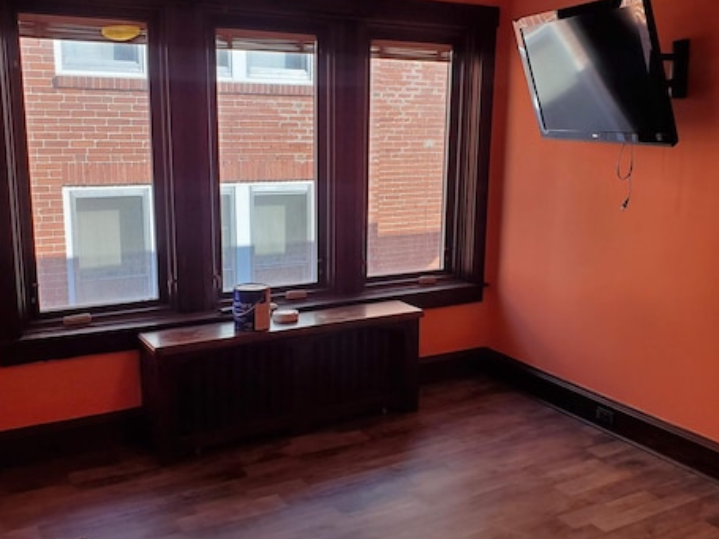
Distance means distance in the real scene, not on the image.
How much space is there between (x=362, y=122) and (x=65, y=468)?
2.23m

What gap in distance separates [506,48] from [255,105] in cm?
152

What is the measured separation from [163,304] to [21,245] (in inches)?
27.5

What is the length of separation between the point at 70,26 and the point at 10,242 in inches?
38.6

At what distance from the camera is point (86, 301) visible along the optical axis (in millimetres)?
3441

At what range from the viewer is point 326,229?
3.93 metres

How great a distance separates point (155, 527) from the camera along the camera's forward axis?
279 centimetres

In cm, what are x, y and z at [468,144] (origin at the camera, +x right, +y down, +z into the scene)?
(65, -74, 423)

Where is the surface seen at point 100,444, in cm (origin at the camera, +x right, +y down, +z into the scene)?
(-122, 83, 344)

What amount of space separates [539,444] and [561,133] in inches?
60.0

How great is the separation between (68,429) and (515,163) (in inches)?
108

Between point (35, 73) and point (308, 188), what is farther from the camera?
point (308, 188)

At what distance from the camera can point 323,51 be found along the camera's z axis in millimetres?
3741

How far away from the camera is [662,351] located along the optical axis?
10.9ft

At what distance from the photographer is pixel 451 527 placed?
2.79 m

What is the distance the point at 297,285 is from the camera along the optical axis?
3.93 m

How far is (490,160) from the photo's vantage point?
167 inches

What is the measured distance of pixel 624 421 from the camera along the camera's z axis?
353 centimetres

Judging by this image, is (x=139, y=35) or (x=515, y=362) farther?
(x=515, y=362)

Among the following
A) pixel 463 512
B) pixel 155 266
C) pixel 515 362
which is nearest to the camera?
pixel 463 512

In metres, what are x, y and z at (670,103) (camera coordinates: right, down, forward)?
(1.28, -0.68, 2.89)

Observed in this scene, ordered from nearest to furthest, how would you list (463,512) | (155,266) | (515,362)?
(463,512) < (155,266) < (515,362)

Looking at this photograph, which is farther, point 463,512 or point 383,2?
point 383,2
